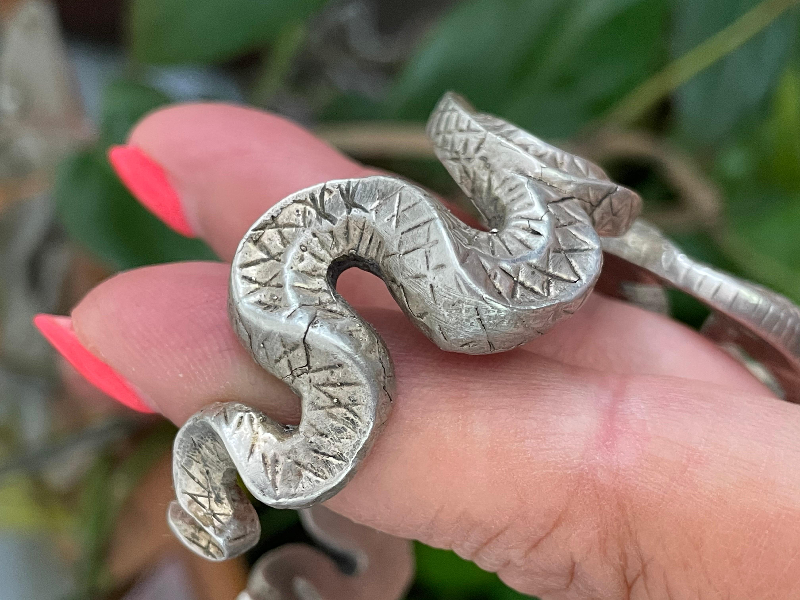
How far into the scene is the sterling silver jewelry located at (421, 282), counting from the camera (meters)?
Answer: 0.090
Quick one: depth of the surface at (494, 336) (meters)?
Answer: 0.091
What distance is the surface at (497, 509) from the camera at (meters)?
Answer: 0.094
Distance of the surface at (713, 468) from the lens (meters)?
Answer: 0.092
From this vantage point, how far off is the surface at (454, 467) (meters)?
Answer: 0.094
